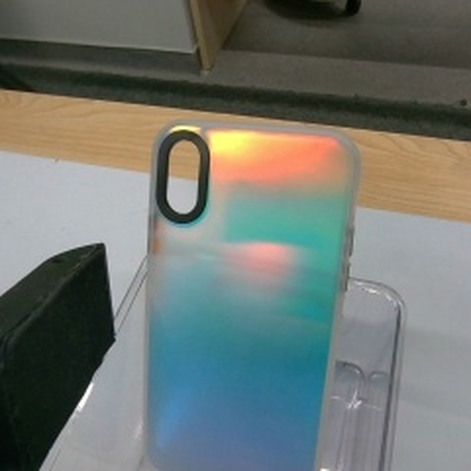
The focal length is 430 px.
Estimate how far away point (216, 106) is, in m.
1.355
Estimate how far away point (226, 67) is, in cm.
147.6
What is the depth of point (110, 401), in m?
0.207
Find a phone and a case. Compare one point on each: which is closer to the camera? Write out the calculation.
Phone: pixel (252, 252), depth ≈ 14.9 cm
Case: pixel (101, 442), depth ≈ 19.6 cm
Depths: 14.9 < 19.6
Closer to the camera: phone
